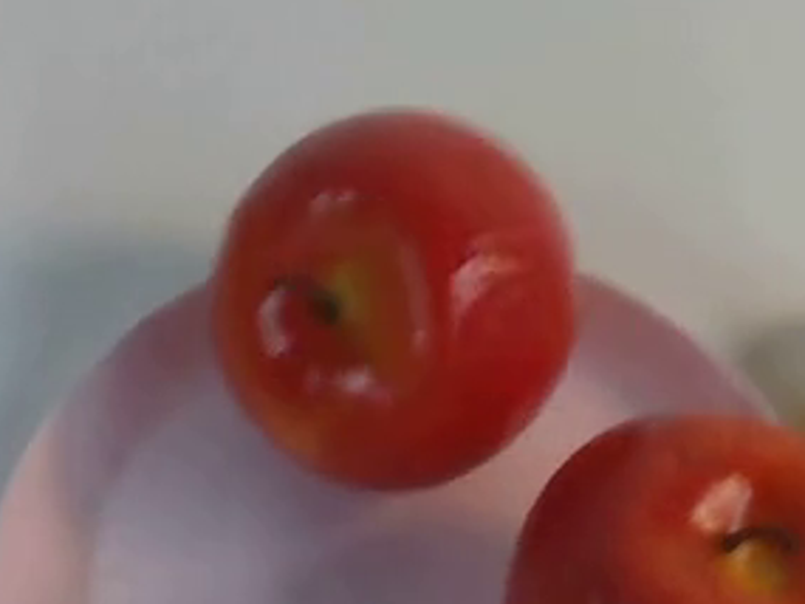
> How wide does one of the apples measure (cm)? Tell me briefly.
The apples: about 7.4 cm.
